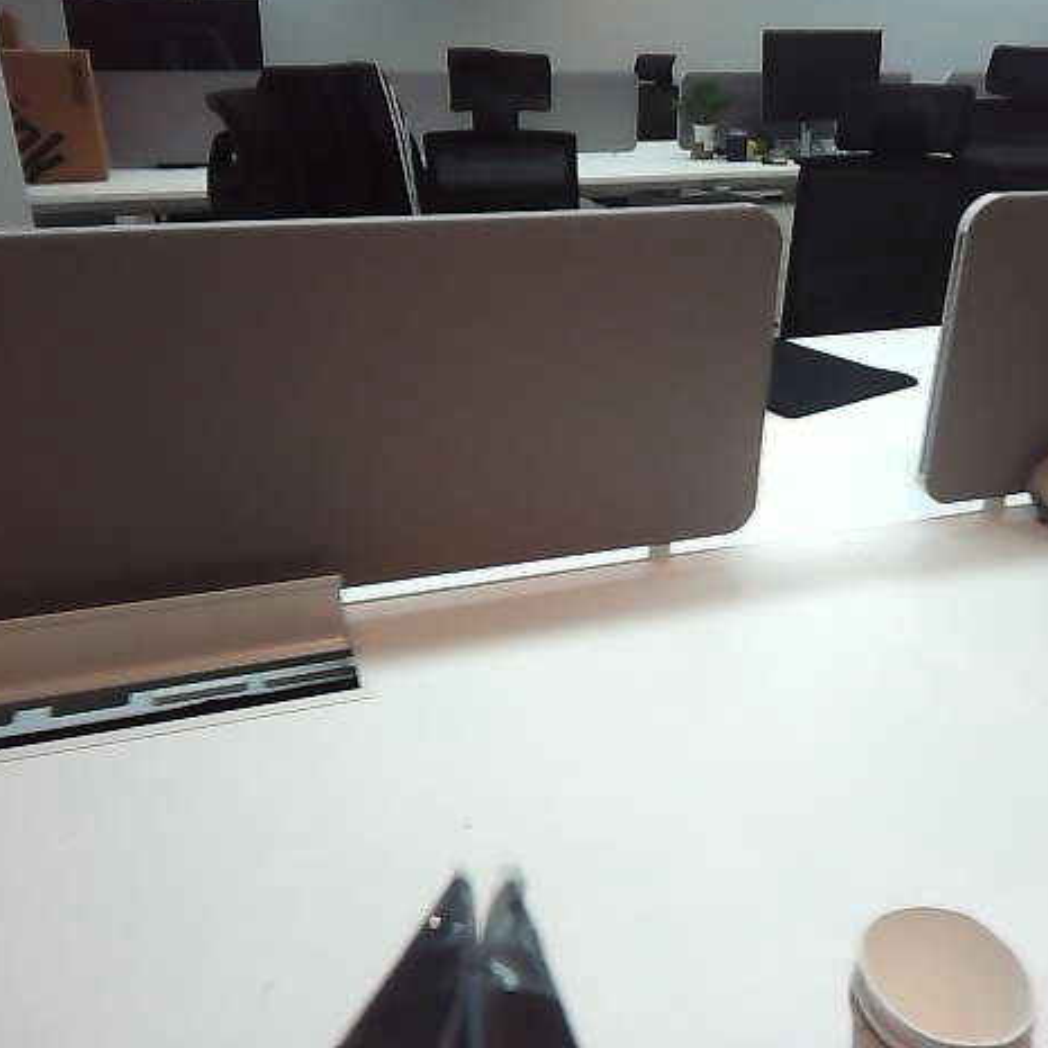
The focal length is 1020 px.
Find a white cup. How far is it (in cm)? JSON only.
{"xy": [938, 981], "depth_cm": 44.7}
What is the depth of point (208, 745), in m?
0.756
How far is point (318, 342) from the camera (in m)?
0.814
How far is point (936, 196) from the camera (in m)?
2.513
